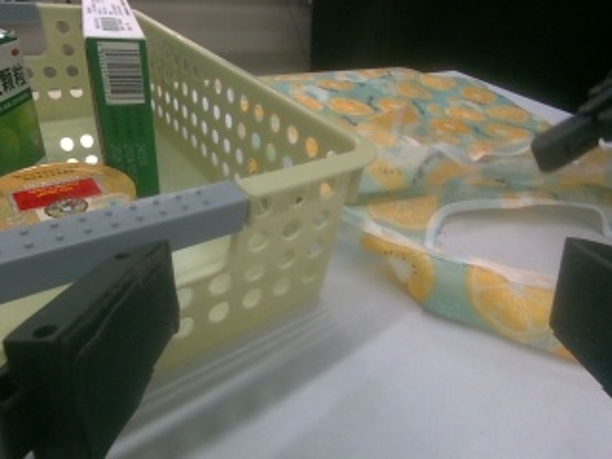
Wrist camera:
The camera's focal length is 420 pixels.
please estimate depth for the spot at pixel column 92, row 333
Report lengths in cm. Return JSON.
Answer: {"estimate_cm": 6.3}
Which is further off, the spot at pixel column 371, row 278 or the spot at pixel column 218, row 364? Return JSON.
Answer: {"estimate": "spot at pixel column 371, row 278"}
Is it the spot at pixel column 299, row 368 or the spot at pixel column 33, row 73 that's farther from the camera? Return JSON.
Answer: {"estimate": "spot at pixel column 33, row 73"}
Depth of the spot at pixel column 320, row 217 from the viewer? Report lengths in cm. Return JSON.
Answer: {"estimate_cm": 17.3}
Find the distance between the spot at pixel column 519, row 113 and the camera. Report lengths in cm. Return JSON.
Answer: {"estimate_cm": 49.6}
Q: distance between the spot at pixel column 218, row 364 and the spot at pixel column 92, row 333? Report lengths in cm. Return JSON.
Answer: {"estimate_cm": 11.6}
